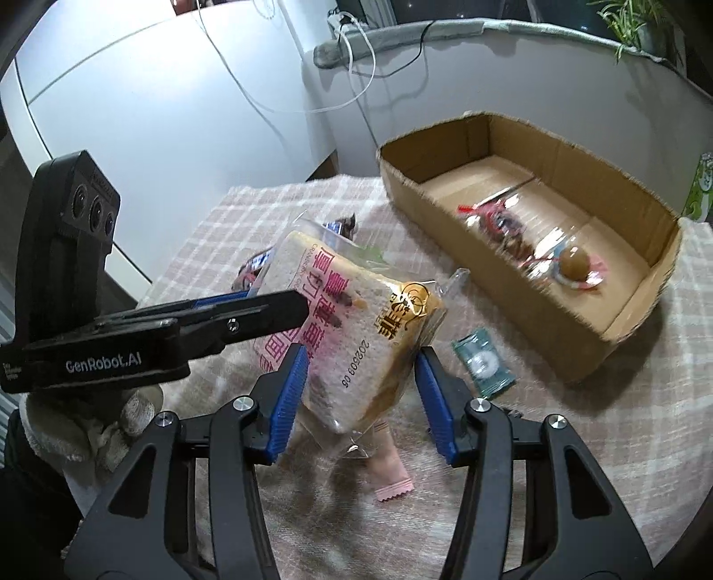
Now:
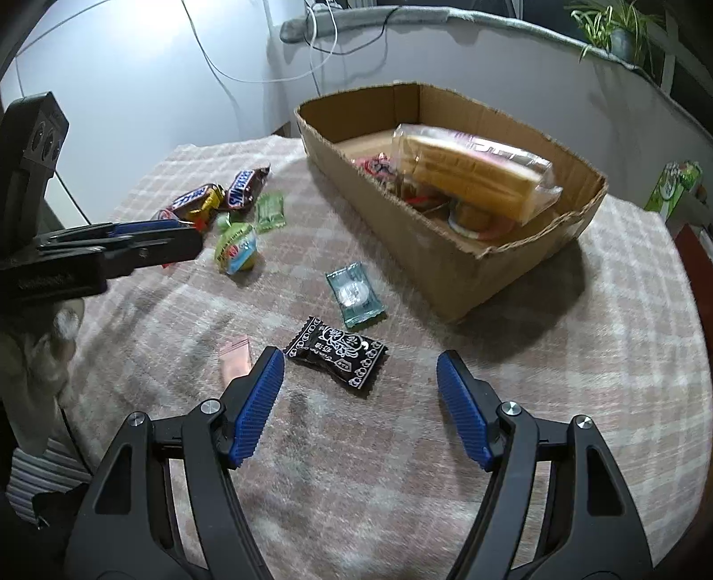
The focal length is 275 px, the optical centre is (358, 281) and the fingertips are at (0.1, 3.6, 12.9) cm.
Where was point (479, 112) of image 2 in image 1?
[556, 147]
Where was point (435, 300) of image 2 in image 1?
[556, 363]
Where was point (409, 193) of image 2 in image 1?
[527, 252]
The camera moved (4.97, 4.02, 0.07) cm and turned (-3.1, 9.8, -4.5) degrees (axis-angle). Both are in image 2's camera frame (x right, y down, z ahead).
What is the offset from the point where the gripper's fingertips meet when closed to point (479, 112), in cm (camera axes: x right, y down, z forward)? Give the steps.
Same point in image 1: (556, 147)
Lens distortion: too large to triangulate
Depth ≈ 21.8 cm
Right of the camera ≈ 12.2 cm
Down from the camera ≈ -17.0 cm
Offset = (right, down, depth) - fingertips = (12.2, -17.0, 21.8) - (0.1, 3.6, 12.9) = (12.1, -20.6, 8.9) cm
Would the fingertips close on that exact spot? no
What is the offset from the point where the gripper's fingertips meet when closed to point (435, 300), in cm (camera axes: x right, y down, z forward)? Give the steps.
Same point in image 1: (556, 363)
Lens distortion: too large to triangulate
Depth ≈ 14.8 cm
Right of the camera ≈ 4.3 cm
Down from the camera ≈ 1.0 cm
Offset = (right, down, depth) - fingertips = (4.3, 1.0, 14.8) - (0.1, 3.6, 12.9) = (4.2, -2.6, 1.9) cm
Would the fingertips close on that exact spot? no
